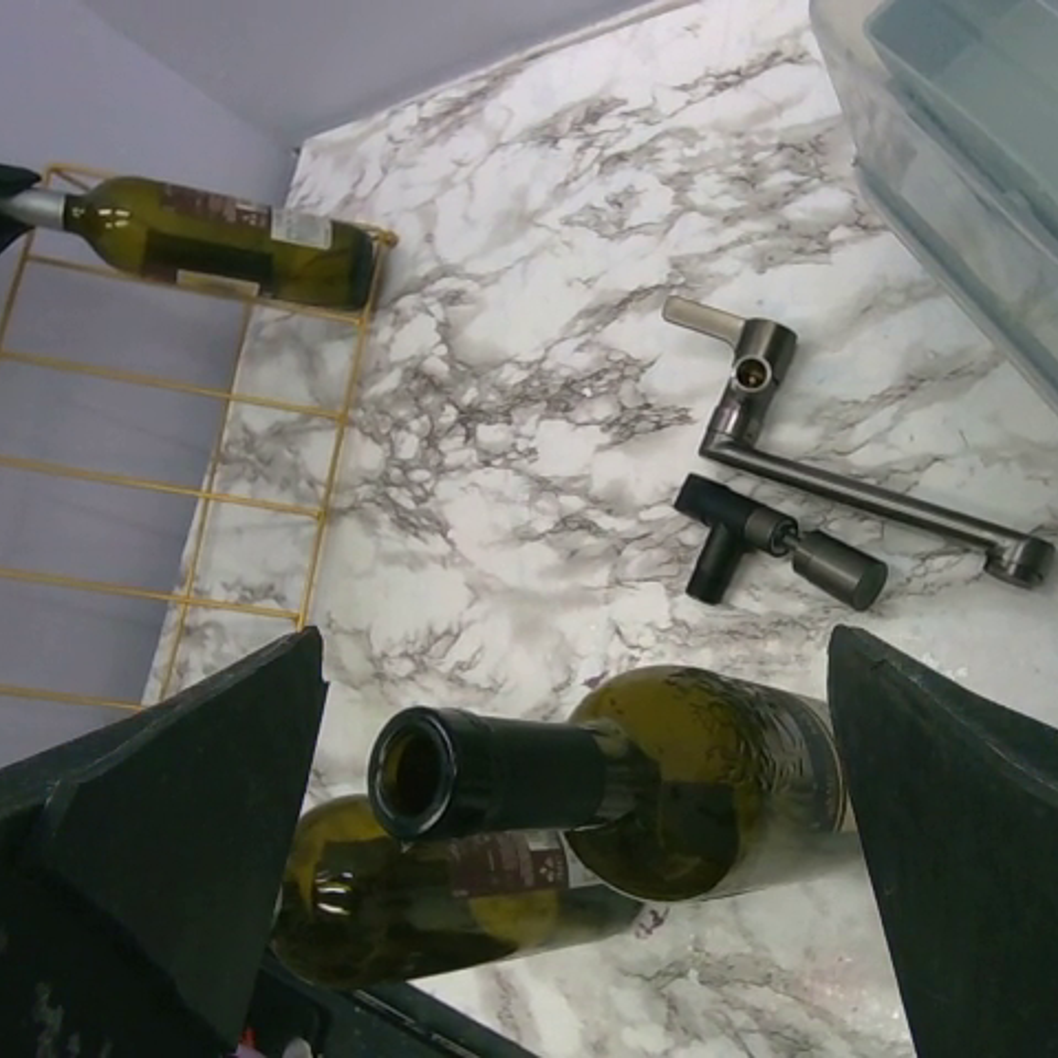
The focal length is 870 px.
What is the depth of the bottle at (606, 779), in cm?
25.7
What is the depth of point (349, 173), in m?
0.84
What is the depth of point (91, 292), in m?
0.79
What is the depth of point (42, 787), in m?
0.08
